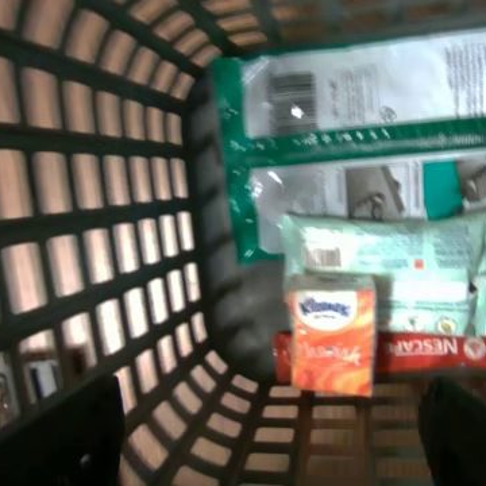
Prompt: Which half of the picture (right or left) would you mask so that the pale white-green packet at 424,257 disappears?
1. right 2. left
Response: 1

Prompt: If this photo were printed as a transparency, would the pale white-green packet at 424,257 appear on the left or right when viewed face-up?
1. left 2. right
Response: 2

Prompt: If the image were flipped top to bottom before planning, on which side, right or left, would the basket at 65,265 appear?
1. right 2. left
Response: 2

